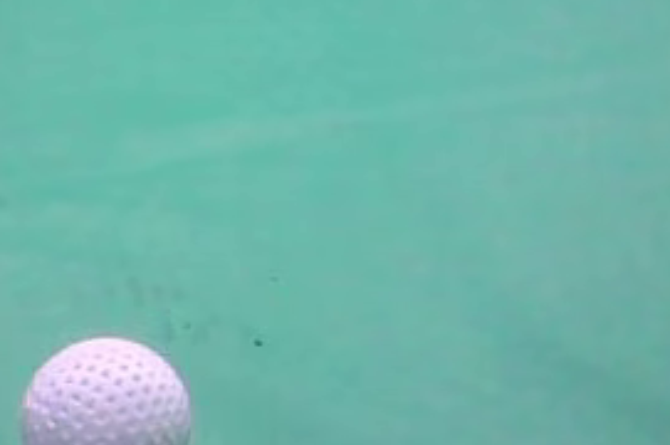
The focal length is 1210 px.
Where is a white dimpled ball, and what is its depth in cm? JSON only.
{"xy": [107, 423], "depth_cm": 26.5}
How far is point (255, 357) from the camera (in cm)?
31.4
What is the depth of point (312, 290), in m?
0.327
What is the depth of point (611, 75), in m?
0.364
